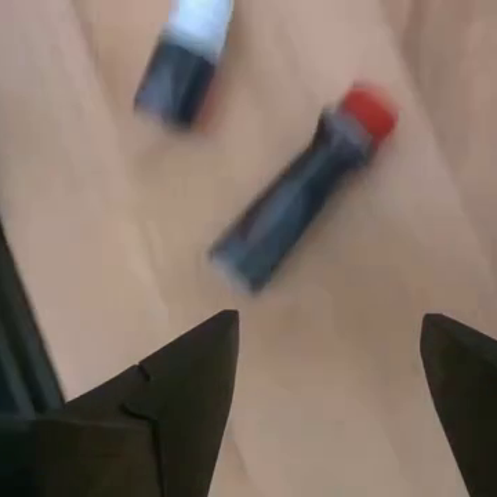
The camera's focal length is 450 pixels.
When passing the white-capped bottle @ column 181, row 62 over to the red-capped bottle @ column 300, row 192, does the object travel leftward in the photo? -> no
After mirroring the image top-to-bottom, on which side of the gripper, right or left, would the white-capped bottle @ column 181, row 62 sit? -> left
